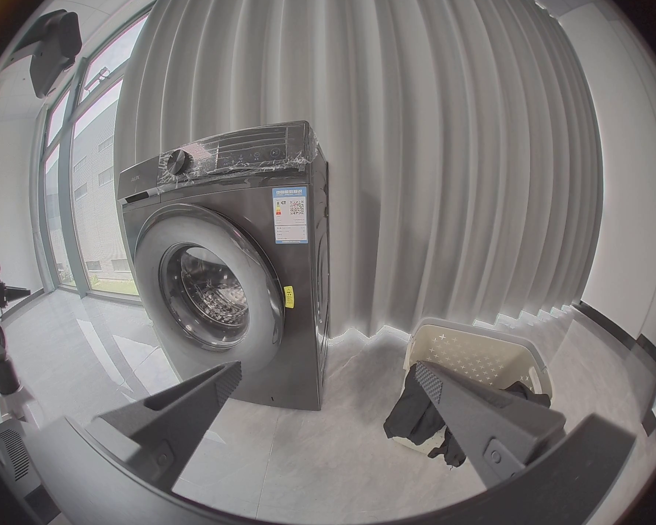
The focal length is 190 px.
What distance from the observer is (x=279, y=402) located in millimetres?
553

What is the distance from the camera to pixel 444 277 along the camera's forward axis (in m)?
0.858

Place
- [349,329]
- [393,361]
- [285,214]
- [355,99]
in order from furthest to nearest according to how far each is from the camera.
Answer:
[349,329], [393,361], [355,99], [285,214]

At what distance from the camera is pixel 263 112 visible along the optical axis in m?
0.721

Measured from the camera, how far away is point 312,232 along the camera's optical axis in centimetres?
37.7

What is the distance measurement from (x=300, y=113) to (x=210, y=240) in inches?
26.88

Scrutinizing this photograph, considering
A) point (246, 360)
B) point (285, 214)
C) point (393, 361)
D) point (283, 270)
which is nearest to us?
point (285, 214)

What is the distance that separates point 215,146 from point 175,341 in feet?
1.810

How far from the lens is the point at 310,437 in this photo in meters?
0.477

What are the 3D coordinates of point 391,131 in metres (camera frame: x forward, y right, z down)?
(0.661, 0.256, -0.530)

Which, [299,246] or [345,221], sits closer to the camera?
[299,246]

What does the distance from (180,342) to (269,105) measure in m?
0.985

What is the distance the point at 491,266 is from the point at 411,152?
708mm

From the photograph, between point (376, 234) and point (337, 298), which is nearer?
point (376, 234)

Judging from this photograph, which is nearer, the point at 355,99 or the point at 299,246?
the point at 299,246

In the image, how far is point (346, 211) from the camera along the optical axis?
2.587 feet

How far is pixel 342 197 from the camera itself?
753mm

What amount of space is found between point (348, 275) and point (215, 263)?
0.582 metres

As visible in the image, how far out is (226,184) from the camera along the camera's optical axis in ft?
1.131

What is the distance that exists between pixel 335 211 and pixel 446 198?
51.9cm

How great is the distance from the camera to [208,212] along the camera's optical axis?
32.6 cm

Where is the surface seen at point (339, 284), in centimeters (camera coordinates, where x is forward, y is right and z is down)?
(86.7, 5.4, 9.8)

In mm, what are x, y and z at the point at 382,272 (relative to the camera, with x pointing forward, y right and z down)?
(840, 243, 43)
